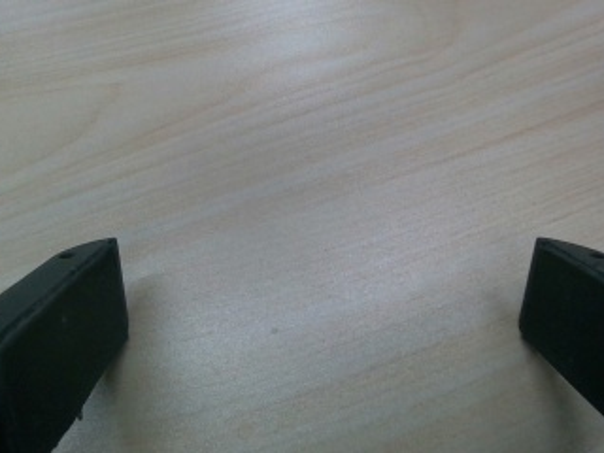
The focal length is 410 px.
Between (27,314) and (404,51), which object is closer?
(27,314)

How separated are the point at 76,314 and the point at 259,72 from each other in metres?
0.107

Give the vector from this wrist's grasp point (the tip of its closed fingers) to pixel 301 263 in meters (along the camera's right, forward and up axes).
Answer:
(-0.004, 0.008, -0.003)

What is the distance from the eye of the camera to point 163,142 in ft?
0.436

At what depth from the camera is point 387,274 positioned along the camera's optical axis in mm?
122

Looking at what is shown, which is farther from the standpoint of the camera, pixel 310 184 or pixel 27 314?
pixel 310 184

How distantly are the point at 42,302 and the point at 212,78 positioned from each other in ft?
0.342

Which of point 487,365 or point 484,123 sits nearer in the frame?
point 487,365

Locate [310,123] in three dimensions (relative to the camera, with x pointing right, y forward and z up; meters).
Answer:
(0.003, 0.139, 0.035)

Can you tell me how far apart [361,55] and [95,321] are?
0.418 feet

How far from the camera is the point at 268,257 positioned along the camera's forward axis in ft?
0.398

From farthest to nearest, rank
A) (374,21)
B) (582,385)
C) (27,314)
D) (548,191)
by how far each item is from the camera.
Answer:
1. (374,21)
2. (548,191)
3. (582,385)
4. (27,314)

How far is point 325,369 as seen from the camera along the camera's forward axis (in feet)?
0.365

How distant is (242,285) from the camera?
118 millimetres

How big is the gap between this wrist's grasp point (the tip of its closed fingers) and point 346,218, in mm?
20

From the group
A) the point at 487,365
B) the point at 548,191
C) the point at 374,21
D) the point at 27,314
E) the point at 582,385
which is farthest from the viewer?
the point at 374,21

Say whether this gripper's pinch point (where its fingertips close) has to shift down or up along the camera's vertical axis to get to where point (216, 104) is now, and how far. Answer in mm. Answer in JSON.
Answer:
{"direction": "up", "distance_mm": 50}

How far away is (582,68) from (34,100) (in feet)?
0.652

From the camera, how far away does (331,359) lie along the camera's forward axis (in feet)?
0.369

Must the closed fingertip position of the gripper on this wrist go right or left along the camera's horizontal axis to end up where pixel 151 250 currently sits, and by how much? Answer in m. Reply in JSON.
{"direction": "left", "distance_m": 0.048}

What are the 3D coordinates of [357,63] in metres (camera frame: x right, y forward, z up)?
(0.020, 0.151, 0.060)

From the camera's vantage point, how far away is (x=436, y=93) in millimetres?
148

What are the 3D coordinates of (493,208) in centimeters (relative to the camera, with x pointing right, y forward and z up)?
(6.1, 13.3, 0.6)

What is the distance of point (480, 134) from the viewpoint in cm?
14.3

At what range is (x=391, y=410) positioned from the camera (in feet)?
0.357

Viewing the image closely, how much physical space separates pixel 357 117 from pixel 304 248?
0.051 m

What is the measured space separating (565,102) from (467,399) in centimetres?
11.1
